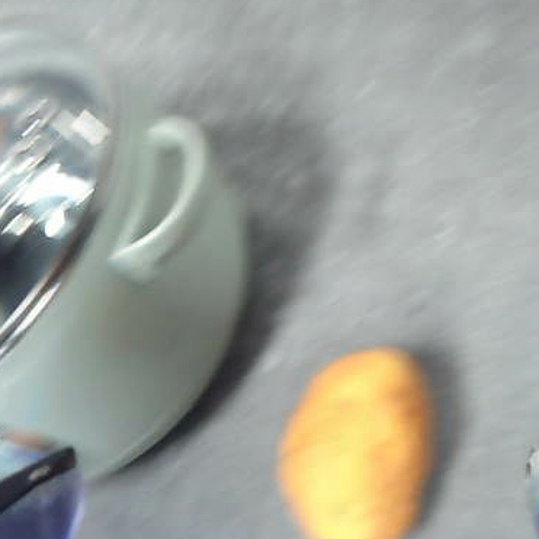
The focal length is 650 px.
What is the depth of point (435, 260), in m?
0.355
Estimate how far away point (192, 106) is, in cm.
49.3
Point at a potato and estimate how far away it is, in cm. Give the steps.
Location: (359, 449)
Opposite edges: (279, 454), (433, 454)
Size in pixels = 433 − 279 = 154 px
Physical size ≈ 6.9 cm
Depth = focal length × physical size / size in pixels = 650 × 6.9 / 154 = 29.1 cm
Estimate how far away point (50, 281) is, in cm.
26.8
